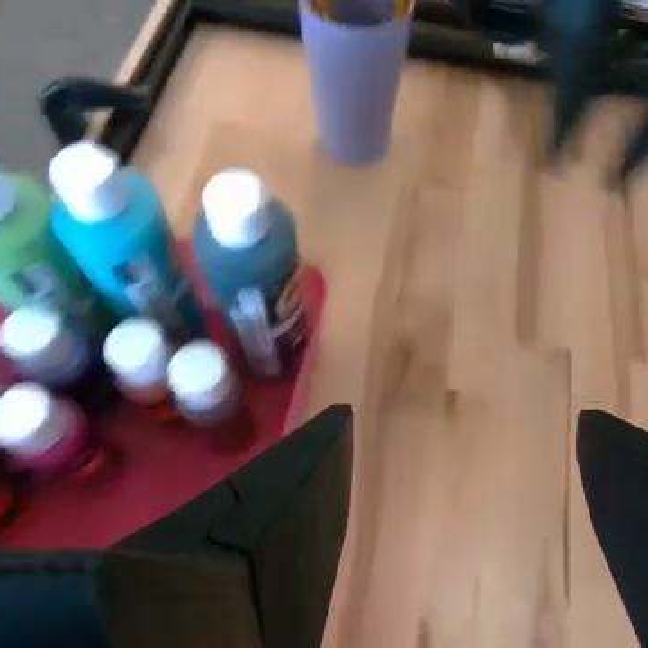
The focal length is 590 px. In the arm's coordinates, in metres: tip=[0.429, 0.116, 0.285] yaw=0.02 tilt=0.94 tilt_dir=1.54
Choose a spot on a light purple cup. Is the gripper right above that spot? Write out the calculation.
Light purple cup: at (355, 76)
Going straight down, the gripper lands at: (397, 621)
Error right in the image ≈ -0.042 m
Error up in the image ≈ 0.322 m
Image right, in the arm's axes = (cos(yaw), sin(yaw)) = (cos(0.02), sin(0.02)) = (1.000, 0.020)
Image up, in the arm's axes = (-sin(yaw), cos(yaw)) = (-0.020, 1.000)
Move = error right × image right + error up × image up = -0.042 × (1.000, 0.020) + 0.322 × (-0.020, 1.000) = (-0.048, 0.321) m
New position = tip + move = (0.429, 0.116) + (-0.048, 0.321) = (0.381, 0.437) m
Length of the move = √((-0.048)² + 0.321²) = 0.325 m
Lined up (within 0.02 m)? 0.325 ≥ 0.02, so no
